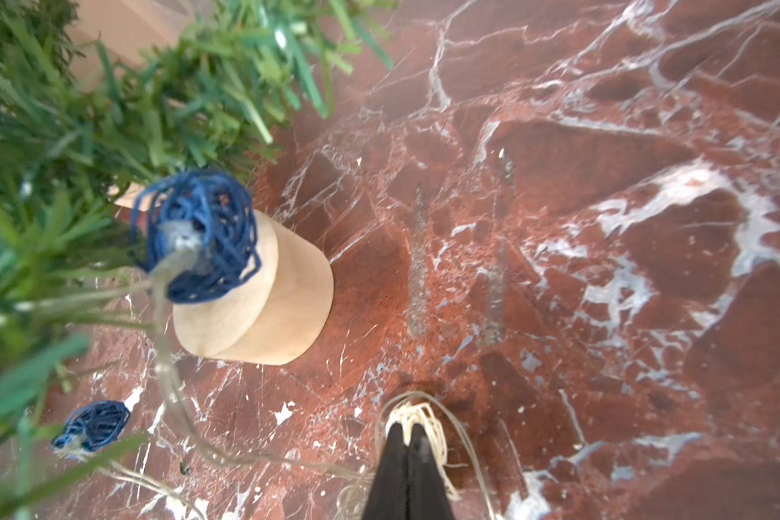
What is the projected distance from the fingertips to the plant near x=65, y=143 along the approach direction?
1.7 centimetres
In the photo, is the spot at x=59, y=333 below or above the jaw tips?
above
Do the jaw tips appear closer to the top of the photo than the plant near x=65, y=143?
no
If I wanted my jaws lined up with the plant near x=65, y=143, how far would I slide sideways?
left: 8.4 centimetres
